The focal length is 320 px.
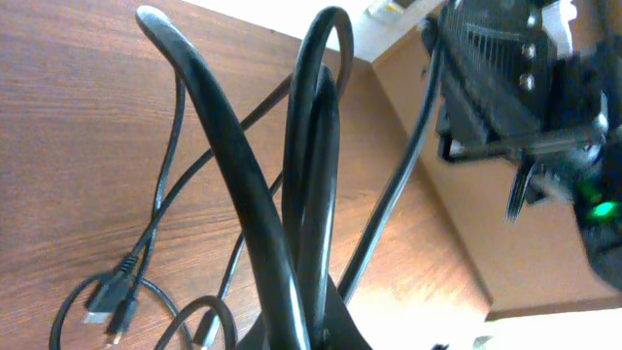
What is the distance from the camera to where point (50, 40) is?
1.198 ft

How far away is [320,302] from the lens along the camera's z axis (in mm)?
69

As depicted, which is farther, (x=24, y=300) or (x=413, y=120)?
(x=413, y=120)

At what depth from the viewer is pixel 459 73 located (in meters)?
0.18

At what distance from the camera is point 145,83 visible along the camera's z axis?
426 mm

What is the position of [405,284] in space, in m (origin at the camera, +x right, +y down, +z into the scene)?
(0.186, 0.215, 0.622)

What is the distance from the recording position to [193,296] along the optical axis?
0.34 m

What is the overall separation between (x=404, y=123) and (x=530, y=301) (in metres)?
0.59

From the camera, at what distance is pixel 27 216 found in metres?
0.28

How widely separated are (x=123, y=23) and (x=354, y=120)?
51.2cm

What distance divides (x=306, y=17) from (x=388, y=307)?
641 millimetres

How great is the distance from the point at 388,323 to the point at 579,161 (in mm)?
417

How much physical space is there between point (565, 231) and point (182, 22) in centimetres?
94.5

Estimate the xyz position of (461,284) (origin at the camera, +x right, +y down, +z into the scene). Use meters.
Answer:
(0.371, 0.270, 0.777)

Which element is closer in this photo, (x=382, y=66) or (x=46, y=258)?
(x=46, y=258)

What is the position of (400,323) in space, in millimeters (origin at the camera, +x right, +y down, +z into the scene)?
(159, 263, 560)

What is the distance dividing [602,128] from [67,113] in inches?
18.02

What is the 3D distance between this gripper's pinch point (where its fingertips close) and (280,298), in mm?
47

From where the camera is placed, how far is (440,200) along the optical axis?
3.036 feet

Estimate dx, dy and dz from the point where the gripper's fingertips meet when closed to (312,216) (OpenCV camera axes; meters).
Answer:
(0.001, -0.025, -0.028)

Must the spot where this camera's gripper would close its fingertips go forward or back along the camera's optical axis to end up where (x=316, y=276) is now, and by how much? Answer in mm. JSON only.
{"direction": "back", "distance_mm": 30}

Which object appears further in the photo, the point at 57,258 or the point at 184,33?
the point at 184,33

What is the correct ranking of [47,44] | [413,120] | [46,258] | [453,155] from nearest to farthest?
[453,155], [46,258], [47,44], [413,120]

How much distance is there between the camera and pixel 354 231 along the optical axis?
58.6 centimetres

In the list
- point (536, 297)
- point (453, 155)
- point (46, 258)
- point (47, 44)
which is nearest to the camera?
point (453, 155)

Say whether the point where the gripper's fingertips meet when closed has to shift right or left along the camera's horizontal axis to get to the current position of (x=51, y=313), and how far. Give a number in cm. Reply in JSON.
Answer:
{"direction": "left", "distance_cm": 21.8}

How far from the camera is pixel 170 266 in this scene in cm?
34.3
